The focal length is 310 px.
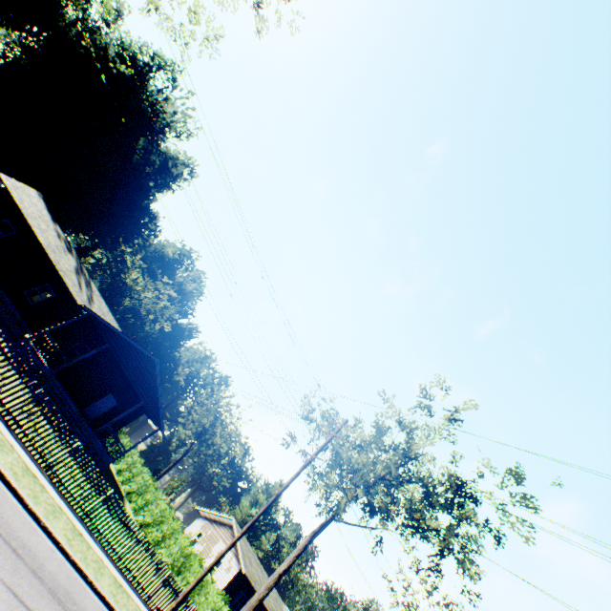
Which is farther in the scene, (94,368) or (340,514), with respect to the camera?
(94,368)

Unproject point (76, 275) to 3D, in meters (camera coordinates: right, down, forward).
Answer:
(-19.34, -2.54, 25.84)

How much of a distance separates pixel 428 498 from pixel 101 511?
66.5 ft

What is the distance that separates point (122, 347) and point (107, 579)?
14797 mm

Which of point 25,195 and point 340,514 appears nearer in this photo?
point 340,514

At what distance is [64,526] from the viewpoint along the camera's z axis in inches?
375

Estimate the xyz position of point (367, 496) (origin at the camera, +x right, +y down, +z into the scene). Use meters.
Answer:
(5.53, 17.18, 27.42)

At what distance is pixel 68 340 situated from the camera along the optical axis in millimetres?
24016

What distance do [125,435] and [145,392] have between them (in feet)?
73.1

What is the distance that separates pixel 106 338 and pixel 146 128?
41489mm

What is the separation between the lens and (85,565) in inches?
363

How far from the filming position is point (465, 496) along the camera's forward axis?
20.2m

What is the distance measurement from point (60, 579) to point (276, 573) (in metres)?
16.6

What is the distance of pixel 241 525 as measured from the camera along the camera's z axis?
69.9 meters

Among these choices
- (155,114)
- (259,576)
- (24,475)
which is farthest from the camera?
(155,114)

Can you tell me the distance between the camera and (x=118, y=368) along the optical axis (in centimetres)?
2525

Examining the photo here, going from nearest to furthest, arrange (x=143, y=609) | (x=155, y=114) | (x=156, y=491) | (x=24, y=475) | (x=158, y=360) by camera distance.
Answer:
1. (x=24, y=475)
2. (x=143, y=609)
3. (x=158, y=360)
4. (x=156, y=491)
5. (x=155, y=114)

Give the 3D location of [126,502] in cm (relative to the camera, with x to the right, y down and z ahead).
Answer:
(-1505, 1658, 2569)

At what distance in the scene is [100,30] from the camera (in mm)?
50062

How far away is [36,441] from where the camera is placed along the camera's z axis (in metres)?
11.0

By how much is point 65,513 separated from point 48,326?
18.0m

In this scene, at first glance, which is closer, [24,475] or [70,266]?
[24,475]

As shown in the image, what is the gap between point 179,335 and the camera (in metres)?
73.3
